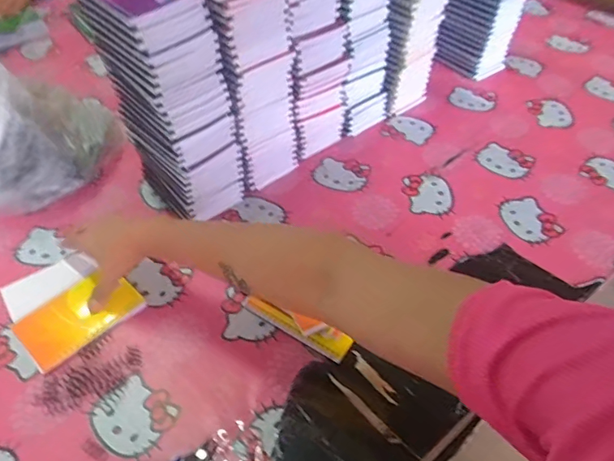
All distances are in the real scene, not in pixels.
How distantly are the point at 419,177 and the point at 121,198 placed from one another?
45.5 cm

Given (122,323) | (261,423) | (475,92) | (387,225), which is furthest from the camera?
(475,92)

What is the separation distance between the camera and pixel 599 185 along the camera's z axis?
80.2 cm

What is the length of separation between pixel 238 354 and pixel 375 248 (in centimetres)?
24.2

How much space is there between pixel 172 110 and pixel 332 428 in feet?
1.260

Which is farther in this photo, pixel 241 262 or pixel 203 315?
pixel 203 315

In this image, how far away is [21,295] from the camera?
59.4cm

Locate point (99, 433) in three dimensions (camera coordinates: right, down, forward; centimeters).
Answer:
(-21.1, 20.7, 49.1)

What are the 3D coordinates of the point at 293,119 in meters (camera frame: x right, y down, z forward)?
(-0.020, -0.159, 0.706)

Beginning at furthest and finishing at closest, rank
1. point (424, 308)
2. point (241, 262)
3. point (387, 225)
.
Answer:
point (387, 225), point (241, 262), point (424, 308)

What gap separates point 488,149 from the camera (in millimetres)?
832

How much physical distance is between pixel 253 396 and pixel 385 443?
0.144 m

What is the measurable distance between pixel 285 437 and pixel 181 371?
0.135m

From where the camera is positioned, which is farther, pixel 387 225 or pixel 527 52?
pixel 527 52

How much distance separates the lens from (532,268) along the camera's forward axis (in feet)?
2.184

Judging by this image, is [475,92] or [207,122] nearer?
[207,122]

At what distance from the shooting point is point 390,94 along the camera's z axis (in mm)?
854

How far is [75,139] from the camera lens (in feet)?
2.323

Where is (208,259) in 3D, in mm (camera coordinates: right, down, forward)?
(-96, 28, 477)

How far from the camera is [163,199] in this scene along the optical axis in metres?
0.710

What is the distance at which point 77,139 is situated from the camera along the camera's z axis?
2.339 ft

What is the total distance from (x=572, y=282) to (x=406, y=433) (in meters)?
0.319

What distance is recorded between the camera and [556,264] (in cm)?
67.3
